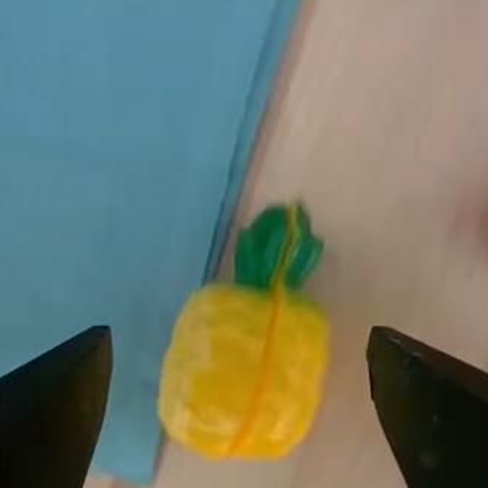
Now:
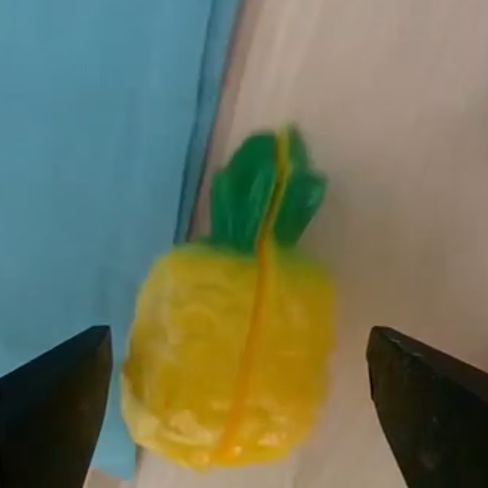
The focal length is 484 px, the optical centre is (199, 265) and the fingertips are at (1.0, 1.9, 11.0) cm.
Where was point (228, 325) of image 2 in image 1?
[249, 342]
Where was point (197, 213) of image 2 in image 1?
[221, 266]
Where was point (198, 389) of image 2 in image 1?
[224, 388]
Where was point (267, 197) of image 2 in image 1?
[279, 251]
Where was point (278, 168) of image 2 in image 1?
[289, 230]
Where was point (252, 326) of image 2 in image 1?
[267, 344]
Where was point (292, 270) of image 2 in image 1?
[297, 307]
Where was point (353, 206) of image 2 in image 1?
[343, 269]
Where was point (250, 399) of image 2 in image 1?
[265, 398]
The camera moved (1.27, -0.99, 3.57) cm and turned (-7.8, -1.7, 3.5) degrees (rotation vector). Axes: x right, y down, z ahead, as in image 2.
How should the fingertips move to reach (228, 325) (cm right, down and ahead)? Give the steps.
Match in image 1: (249, 342)
Lens distortion: small
With the camera's turn undone = (249, 342) rotated by (7.8, 1.7, -3.5) degrees = (265, 272)
Parallax in y = 272 − 325 = -53 px
Pixels from centre = 272 − 265 = 7 px
Depth = (focal length × move down − pixels from centre × move ahead) / parallax = (484 × (-0.99) − 7 × 3.57) / (-53) = (-479.16 − 24.99) / (-53) = -504.15 / (-53) = 9.5 cm
Right of the camera = (x − centre x) × depth / focal length = (228 − 199) × 9.5 / 484 = 0.6 cm
Down from the camera = (y − centre y) × depth / focal length = (325 − 265) × 9.5 / 484 = 1.2 cm
Offset = (right, down, depth) − fingertips = (0.6, 1.2, 9.5) − (1.0, 1.9, 11.0) = (-0.4, -0.7, -1.5) cm
Between the fingers? maybe
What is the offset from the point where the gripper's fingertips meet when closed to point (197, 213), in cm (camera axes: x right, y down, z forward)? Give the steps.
Match in image 1: (221, 266)
Lens distortion: small
With the camera's turn undone = (221, 266) rotated by (7.8, 1.7, -3.5) degrees = (234, 198)
Parallax in x = 234 − 197 = 37 px
Pixels from centre = 234 − 199 = 35 px
Depth = (focal length × move right − pixels from centre × move ahead) / parallax = (484 × 1.27 − 35 × 3.57) / 37 = (614.68 − 124.95) / 37 = 489.73 / 37 = 13.2 cm
Right of the camera = (x − centre x) × depth / focal length = (197 − 199) × 13.2 / 484 = -0.1 cm
Down from the camera = (y − centre y) × depth / focal length = (213 − 265) × 13.2 / 484 = -1.4 cm
Offset = (right, down, depth) − fingertips = (-0.1, -1.4, 13.2) − (1.0, 1.9, 11.0) = (-1.1, -3.3, 2.2) cm
Between the fingers? no
